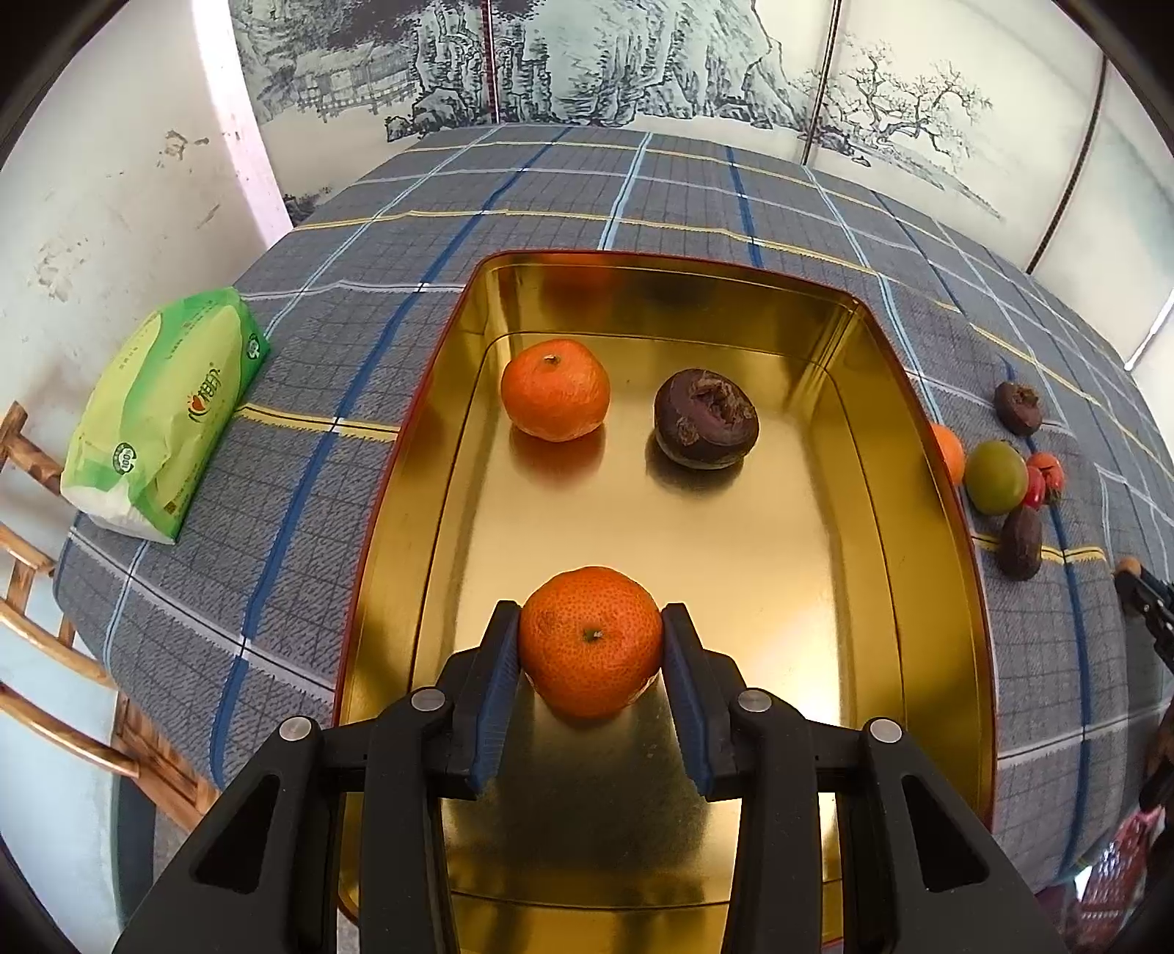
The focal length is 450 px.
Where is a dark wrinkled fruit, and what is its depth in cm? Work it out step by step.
Location: (706, 419)
Opposite edges: (705, 471), (707, 370)
Apparent span = √((707 - 705)² + (471 - 370)²) = 101 px
Physical span ≈ 3.9 cm
Distance from the camera = focal length × physical span / apparent span = 450 × 3.9 / 101 = 17.4 cm
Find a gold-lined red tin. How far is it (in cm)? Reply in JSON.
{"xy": [947, 588], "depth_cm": 11.3}
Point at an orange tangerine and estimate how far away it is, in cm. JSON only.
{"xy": [591, 646], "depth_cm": 10.3}
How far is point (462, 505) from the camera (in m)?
0.166
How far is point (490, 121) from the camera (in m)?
0.523
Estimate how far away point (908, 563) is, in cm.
13.8
